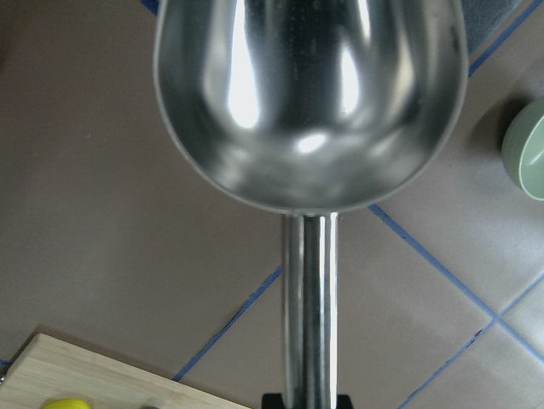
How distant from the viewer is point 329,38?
14.7cm

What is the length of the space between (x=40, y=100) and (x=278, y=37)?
0.884ft

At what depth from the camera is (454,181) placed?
1.640ft

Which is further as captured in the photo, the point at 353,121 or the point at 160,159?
the point at 160,159

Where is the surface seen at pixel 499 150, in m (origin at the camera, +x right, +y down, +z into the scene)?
(0.288, -0.068, 0.499)

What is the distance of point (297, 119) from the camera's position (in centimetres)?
14.8

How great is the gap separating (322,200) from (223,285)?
1.164 feet

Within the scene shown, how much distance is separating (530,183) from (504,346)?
0.372 metres

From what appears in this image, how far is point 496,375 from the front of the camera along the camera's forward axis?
745 millimetres

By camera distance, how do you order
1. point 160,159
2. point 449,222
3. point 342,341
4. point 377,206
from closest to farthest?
point 160,159, point 377,206, point 449,222, point 342,341

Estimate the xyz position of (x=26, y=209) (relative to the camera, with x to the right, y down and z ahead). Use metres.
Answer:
(-0.228, 0.005, 0.366)

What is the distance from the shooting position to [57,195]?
36.8cm

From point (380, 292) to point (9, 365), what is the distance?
0.461 m

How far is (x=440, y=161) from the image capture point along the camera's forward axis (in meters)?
0.479

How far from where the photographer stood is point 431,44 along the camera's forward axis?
14.6cm

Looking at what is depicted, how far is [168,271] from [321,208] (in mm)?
356

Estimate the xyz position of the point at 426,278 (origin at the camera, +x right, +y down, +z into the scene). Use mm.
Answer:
(223, 107, 567)

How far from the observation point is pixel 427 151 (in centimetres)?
14.3

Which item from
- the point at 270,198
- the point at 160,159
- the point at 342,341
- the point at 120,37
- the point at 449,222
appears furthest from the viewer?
the point at 342,341

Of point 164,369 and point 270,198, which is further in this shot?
point 164,369

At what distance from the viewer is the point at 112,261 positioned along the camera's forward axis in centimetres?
41.5

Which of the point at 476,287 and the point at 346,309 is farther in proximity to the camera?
the point at 476,287

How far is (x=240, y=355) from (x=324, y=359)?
446 millimetres
